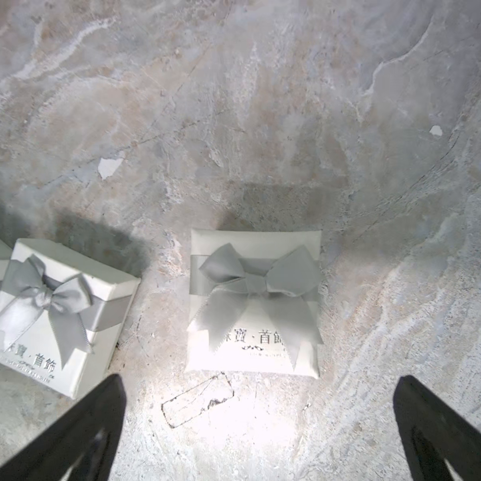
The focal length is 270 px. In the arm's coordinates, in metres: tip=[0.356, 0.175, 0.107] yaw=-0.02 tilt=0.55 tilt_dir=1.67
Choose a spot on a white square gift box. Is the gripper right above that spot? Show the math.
White square gift box: at (60, 308)
Where the gripper would land: (263, 348)
Gap right in the picture ≈ -0.126 m
Gap up in the picture ≈ 0.014 m
Picture right, in the arm's axes = (cos(yaw), sin(yaw)) = (cos(-0.02), sin(-0.02)) = (1.000, -0.020)
Picture up, in the arm's axes = (-sin(yaw), cos(yaw)) = (0.020, 1.000)
Move = gap right * picture right + gap up * picture up = -0.126 * (1.000, -0.020) + 0.014 * (0.020, 1.000) = (-0.126, 0.017) m
Target = tip + move = (0.356, 0.175) + (-0.126, 0.017) = (0.230, 0.192) m
Distance to move = sqrt((-0.126)^2 + 0.017^2) = 0.127 m
Lined up (within 0.02 m)? 0.127 >= 0.02, so no
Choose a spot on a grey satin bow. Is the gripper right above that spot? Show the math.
Grey satin bow: at (293, 276)
Where the gripper would land: (263, 348)
Gap right in the picture ≈ 0.016 m
Gap up in the picture ≈ 0.035 m
Picture right, in the arm's axes = (cos(yaw), sin(yaw)) = (cos(-0.02), sin(-0.02)) = (1.000, -0.020)
Picture up, in the arm's axes = (-sin(yaw), cos(yaw)) = (0.020, 1.000)
Move = gap right * picture right + gap up * picture up = 0.016 * (1.000, -0.020) + 0.035 * (0.020, 1.000) = (0.017, 0.035) m
Target = tip + move = (0.356, 0.175) + (0.017, 0.035) = (0.373, 0.210) m
Distance to move = sqrt(0.017^2 + 0.035^2) = 0.039 m
Lined up (within 0.02 m)? 0.039 >= 0.02, so no
